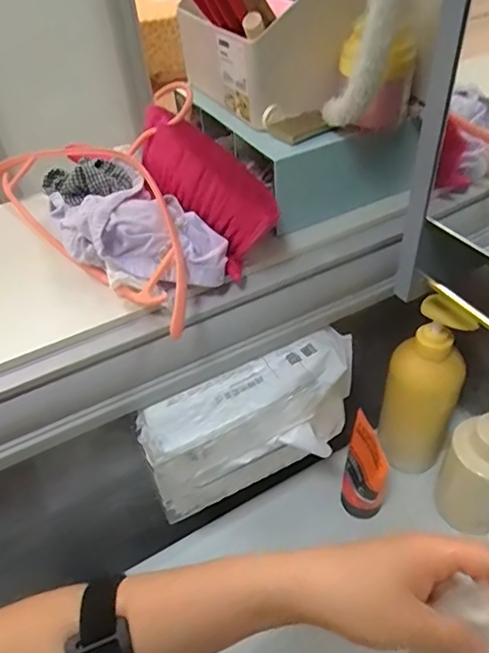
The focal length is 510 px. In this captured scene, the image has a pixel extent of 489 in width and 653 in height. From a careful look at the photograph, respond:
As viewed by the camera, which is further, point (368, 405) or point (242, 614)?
point (368, 405)

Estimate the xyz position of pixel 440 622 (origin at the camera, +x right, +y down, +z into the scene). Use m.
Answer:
(0.111, 0.168, 0.290)

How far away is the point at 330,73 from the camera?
45.2 cm

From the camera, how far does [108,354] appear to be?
16.48 inches

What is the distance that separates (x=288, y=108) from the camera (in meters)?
0.46

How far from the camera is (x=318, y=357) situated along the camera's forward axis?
0.50m

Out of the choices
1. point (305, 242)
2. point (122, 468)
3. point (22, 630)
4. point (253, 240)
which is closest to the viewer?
point (22, 630)

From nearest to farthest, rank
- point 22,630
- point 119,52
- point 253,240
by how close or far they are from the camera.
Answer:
point 22,630, point 253,240, point 119,52

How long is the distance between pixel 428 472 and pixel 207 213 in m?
0.43

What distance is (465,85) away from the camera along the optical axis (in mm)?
551

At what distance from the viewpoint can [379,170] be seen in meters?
0.49

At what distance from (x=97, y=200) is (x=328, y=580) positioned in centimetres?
34.3

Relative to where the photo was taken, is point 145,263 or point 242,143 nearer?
point 145,263

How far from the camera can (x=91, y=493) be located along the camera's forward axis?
0.57 m

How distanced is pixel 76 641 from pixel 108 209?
1.023ft

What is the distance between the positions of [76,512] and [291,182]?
1.393 feet

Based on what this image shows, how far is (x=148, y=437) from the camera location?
44.6 centimetres

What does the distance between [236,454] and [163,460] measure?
0.250 ft

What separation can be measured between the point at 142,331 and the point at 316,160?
0.708 feet

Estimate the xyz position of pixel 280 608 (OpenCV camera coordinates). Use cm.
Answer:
(2.1, 16.2, 29.4)

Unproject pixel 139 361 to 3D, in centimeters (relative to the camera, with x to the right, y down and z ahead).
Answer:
(-9.0, 3.0, 43.7)

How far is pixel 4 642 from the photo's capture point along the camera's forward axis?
0.28 metres

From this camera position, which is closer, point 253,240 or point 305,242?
point 253,240
